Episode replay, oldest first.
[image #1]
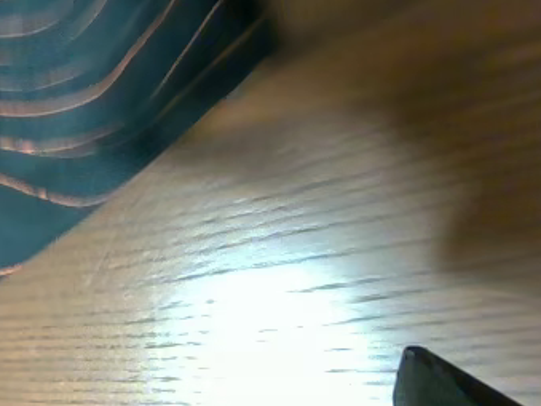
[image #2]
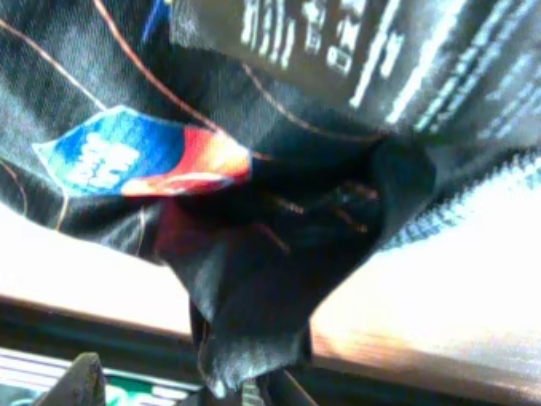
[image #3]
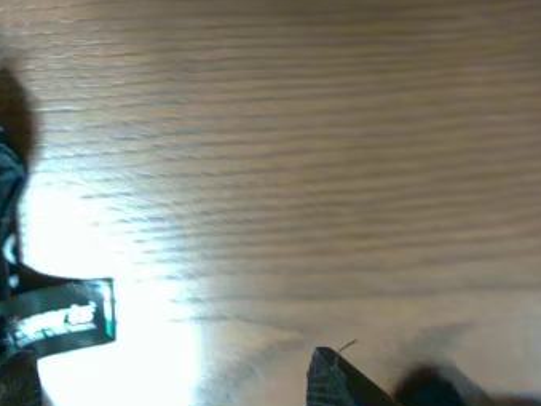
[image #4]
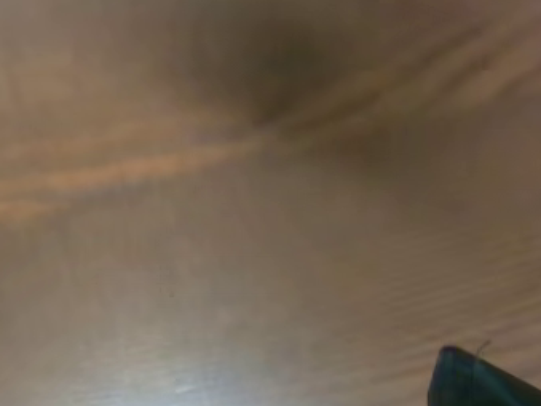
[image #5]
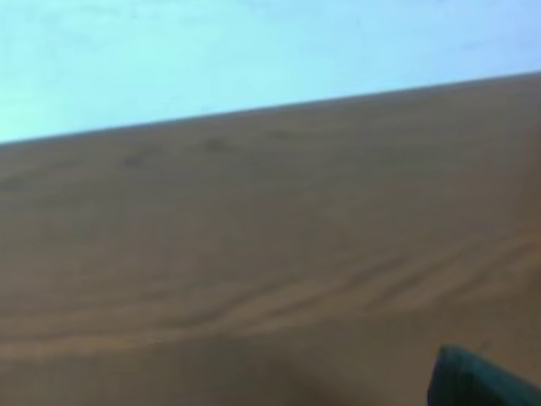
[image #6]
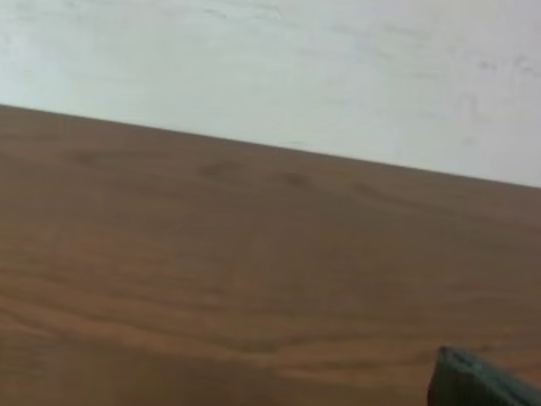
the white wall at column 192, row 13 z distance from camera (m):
0.536
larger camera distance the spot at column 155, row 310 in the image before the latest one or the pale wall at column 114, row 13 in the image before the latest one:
pale wall at column 114, row 13 in the image before the latest one
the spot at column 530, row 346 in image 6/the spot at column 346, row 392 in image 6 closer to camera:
spot at column 346, row 392 in image 6
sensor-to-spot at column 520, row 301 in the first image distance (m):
0.122
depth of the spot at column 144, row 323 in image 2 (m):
0.214
